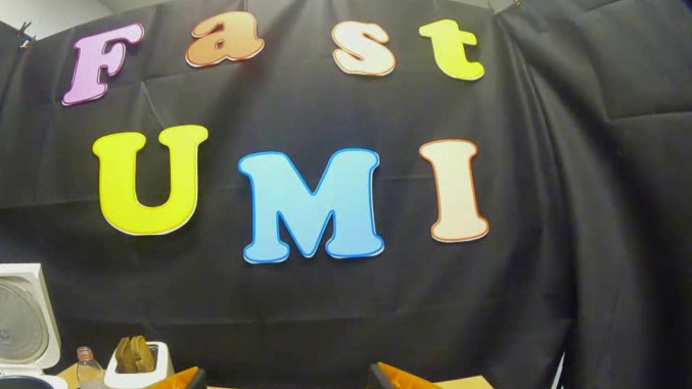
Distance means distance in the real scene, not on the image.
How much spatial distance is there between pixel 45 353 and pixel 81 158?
60.7 centimetres

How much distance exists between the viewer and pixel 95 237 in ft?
2.17

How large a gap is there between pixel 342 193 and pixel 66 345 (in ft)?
3.06

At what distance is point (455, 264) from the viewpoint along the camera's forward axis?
31.40 inches

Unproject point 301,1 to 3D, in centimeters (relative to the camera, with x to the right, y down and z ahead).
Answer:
(-10.7, -72.4, 89.5)

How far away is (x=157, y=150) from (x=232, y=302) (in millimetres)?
478

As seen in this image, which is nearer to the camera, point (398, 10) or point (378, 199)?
point (378, 199)

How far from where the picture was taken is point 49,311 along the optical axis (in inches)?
13.17

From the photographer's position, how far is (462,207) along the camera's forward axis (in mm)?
828

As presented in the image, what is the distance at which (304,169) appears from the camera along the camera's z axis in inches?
30.85

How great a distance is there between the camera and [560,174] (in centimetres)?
82.1

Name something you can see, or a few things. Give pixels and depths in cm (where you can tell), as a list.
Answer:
- rice cooker (5, 369)
- white toaster (138, 371): 41.1 cm
- small clear bottle (91, 378)

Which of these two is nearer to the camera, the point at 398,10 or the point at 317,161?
the point at 317,161

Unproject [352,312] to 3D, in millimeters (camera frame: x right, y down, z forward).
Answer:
(22, 320, 744)

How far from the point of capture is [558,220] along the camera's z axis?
2.644 ft

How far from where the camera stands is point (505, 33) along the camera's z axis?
1.00 m

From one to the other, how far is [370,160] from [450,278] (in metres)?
0.39

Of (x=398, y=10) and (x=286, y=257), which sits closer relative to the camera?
(x=286, y=257)
